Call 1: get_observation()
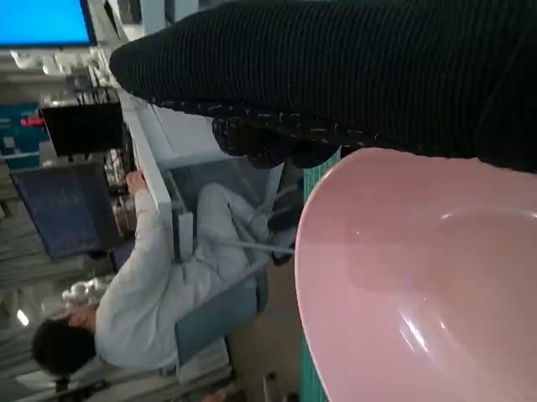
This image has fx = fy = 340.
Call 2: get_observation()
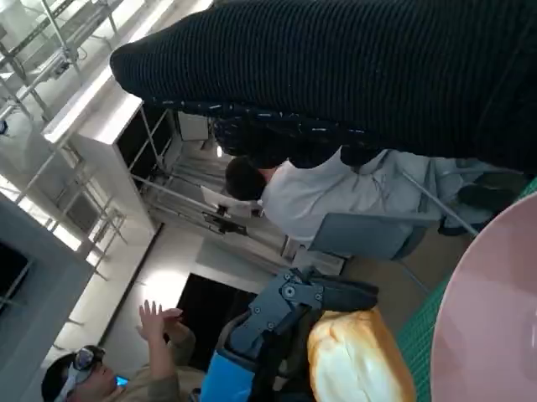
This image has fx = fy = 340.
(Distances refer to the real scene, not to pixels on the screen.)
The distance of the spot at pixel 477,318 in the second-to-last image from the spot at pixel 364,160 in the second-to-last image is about 9.2 cm.
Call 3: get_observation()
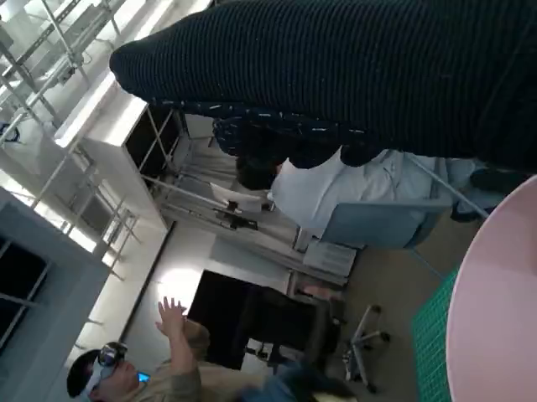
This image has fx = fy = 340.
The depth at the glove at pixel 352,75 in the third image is 7.0 cm.
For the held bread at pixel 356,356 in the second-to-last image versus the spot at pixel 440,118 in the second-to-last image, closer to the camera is the spot at pixel 440,118 in the second-to-last image.
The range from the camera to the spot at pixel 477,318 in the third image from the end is 15.5 cm.
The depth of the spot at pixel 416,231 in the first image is 16.4 cm.
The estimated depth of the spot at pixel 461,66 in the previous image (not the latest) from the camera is 7.3 cm.
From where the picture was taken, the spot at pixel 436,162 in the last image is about 108.4 cm away.
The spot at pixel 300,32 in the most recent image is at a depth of 7.2 cm.
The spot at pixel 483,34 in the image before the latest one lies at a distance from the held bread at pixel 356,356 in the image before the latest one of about 12.9 cm.
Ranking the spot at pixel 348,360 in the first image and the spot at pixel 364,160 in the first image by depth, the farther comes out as the spot at pixel 348,360 in the first image.
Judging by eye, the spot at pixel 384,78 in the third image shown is 6.8 cm from the camera.
